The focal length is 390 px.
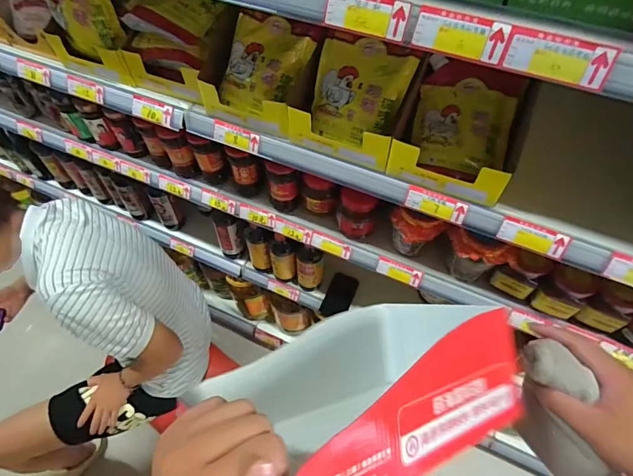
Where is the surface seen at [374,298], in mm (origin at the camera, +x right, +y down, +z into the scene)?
(170, 176, 1129)

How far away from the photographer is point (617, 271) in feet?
1.719

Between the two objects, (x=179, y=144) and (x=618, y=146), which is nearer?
(x=618, y=146)

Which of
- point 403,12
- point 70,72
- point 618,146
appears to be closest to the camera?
point 403,12

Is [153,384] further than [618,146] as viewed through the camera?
Yes

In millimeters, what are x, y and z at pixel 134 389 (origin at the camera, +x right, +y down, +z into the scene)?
(-499, 413, 1060)

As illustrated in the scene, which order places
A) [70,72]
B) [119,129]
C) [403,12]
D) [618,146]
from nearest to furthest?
[403,12]
[618,146]
[70,72]
[119,129]

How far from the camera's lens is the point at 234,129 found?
2.157 ft

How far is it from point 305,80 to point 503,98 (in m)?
0.291

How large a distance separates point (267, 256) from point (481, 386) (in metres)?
0.802

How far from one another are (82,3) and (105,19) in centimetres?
3.9

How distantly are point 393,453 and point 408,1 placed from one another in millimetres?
398

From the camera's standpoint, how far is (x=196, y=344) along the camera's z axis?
1098 millimetres

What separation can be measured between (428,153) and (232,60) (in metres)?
0.349

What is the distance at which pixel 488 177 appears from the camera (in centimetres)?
52.2

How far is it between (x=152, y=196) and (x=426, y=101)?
84.5cm

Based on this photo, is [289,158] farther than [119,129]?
No

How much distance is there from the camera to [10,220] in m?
0.827

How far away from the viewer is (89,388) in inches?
42.30

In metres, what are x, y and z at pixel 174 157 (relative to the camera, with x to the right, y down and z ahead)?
(-0.314, -0.178, 0.858)

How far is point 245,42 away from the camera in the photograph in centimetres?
61.8

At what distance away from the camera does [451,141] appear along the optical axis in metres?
0.559

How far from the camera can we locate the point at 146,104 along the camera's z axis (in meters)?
0.702
